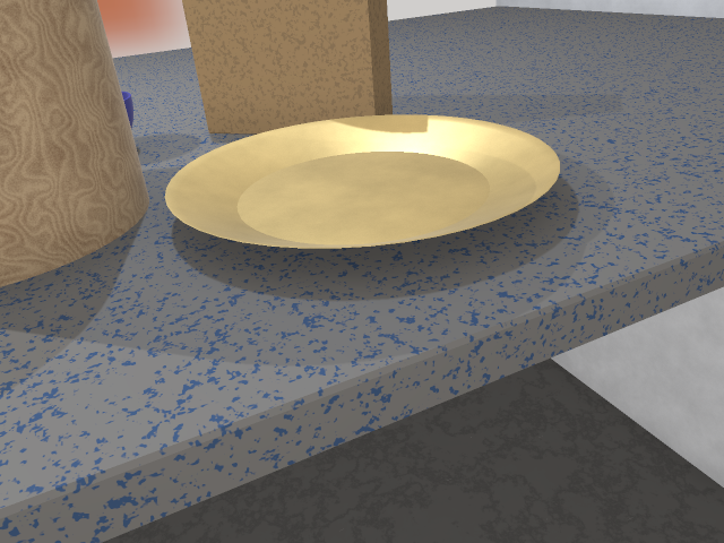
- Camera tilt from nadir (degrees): 61°
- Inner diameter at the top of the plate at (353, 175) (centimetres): 24.7 centimetres
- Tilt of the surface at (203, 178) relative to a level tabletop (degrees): 25°
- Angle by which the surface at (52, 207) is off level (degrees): 90°
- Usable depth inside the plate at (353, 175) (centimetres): 1.9 centimetres
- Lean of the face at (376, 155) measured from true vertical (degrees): 88°
